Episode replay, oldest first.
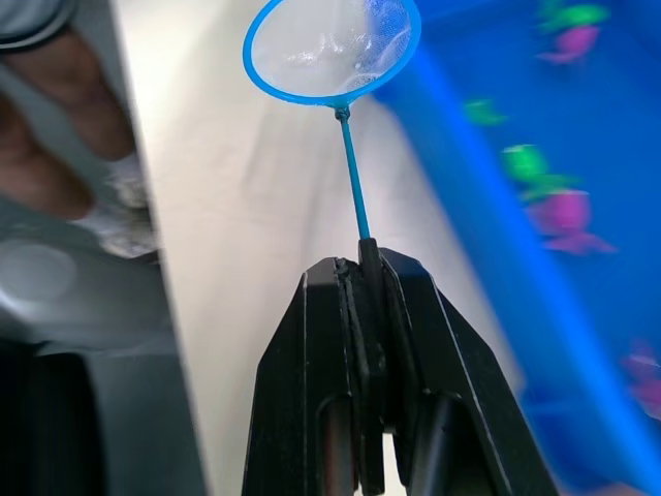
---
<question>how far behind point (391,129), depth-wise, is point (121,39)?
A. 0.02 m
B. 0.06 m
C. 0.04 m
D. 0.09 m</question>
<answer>D</answer>
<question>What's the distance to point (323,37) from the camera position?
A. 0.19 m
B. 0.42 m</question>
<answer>A</answer>
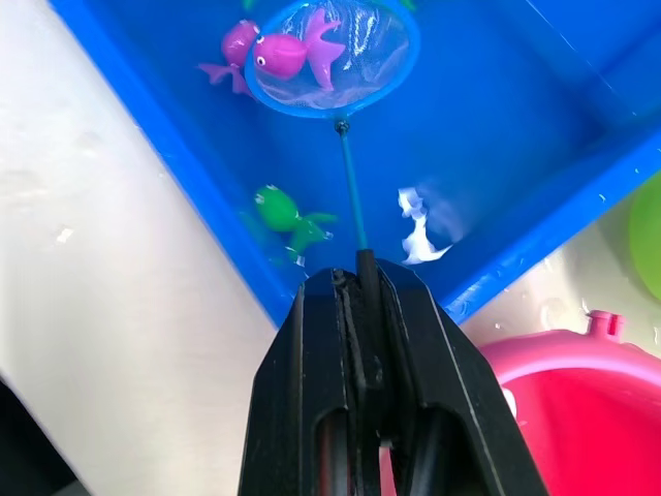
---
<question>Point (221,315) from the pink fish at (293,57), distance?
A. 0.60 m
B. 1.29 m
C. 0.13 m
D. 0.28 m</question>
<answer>C</answer>
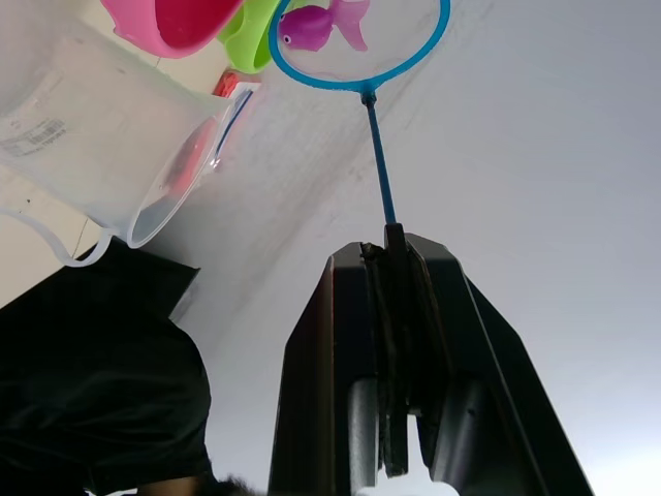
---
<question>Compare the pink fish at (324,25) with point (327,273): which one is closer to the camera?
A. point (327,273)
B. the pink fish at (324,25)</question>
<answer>A</answer>
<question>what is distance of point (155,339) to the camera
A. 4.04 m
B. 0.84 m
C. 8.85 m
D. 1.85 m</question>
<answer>B</answer>
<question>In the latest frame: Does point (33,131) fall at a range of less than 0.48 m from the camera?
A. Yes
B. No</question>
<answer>A</answer>
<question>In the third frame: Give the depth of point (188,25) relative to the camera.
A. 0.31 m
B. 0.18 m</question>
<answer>B</answer>
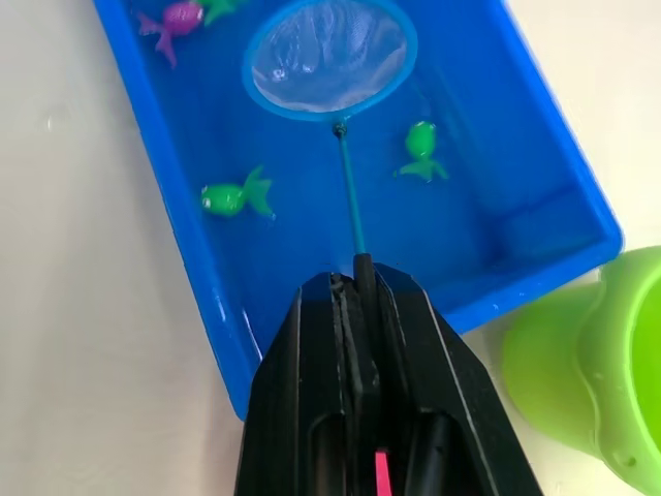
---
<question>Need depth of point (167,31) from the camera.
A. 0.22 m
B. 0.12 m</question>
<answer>A</answer>
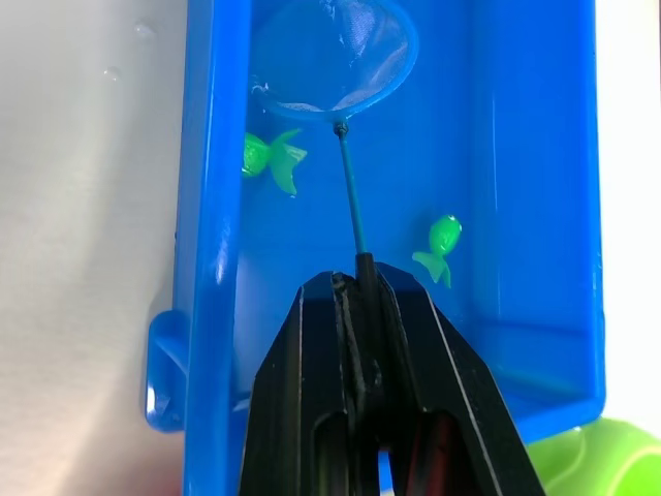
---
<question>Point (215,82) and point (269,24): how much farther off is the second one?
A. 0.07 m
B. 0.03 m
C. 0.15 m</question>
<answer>A</answer>
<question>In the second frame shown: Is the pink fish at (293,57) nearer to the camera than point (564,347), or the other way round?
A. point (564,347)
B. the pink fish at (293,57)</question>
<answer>A</answer>
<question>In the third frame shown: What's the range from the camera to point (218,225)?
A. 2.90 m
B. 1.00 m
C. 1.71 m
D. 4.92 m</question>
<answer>B</answer>
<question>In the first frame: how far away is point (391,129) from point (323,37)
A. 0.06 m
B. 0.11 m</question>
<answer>B</answer>
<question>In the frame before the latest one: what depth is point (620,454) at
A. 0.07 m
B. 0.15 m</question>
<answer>B</answer>
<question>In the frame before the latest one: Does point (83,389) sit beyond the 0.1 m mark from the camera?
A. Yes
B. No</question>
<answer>A</answer>
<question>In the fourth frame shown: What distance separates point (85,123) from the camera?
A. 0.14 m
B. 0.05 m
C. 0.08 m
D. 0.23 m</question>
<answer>D</answer>
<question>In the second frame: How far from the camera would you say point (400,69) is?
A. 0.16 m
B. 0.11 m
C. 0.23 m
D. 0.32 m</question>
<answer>A</answer>
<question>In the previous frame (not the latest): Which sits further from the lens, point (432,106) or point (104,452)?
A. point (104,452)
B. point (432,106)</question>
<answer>B</answer>
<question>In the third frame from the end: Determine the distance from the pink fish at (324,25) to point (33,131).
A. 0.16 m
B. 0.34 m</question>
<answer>A</answer>
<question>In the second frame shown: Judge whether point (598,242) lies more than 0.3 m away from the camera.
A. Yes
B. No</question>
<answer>B</answer>
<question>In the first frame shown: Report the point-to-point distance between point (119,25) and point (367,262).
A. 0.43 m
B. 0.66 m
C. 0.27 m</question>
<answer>A</answer>
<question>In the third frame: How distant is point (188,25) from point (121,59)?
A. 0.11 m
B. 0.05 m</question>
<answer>B</answer>
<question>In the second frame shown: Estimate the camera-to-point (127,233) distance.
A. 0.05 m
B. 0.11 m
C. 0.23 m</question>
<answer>C</answer>
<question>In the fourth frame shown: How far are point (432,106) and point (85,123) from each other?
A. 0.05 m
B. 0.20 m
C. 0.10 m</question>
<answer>B</answer>
